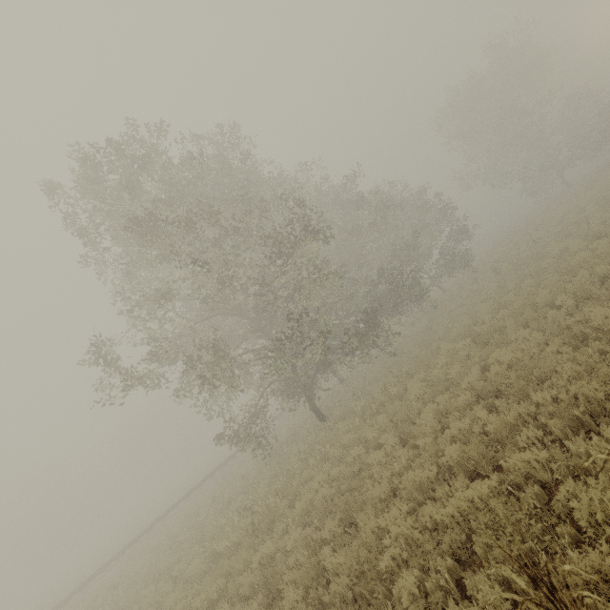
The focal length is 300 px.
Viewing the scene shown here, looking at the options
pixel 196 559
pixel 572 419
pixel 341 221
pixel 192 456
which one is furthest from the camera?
pixel 192 456

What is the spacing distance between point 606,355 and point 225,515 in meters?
14.2

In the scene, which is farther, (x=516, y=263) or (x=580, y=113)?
(x=580, y=113)

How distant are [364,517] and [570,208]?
27.3 meters

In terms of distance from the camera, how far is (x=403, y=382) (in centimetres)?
1342

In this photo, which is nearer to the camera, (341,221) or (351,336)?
(351,336)

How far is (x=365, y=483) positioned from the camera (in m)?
8.09

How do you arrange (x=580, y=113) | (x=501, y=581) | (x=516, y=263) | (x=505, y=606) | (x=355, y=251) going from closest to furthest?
1. (x=505, y=606)
2. (x=501, y=581)
3. (x=516, y=263)
4. (x=355, y=251)
5. (x=580, y=113)

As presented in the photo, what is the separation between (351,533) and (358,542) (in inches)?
61.4

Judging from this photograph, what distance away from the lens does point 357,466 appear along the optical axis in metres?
9.10

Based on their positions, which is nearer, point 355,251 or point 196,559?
point 196,559

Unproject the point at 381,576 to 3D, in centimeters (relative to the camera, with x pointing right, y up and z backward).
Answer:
(130, -460, -518)

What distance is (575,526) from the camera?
13.3ft

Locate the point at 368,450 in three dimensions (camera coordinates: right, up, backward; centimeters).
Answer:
(207, -475, -997)

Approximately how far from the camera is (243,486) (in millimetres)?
16438

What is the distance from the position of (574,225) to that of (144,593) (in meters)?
26.6

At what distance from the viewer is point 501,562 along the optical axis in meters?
4.26

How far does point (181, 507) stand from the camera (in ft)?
77.6

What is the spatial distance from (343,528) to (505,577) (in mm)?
4540

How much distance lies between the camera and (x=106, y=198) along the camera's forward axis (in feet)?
39.8

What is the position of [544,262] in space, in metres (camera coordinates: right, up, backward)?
(11.03, 1.95, -14.04)

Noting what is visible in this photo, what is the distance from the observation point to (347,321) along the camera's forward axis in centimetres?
1877
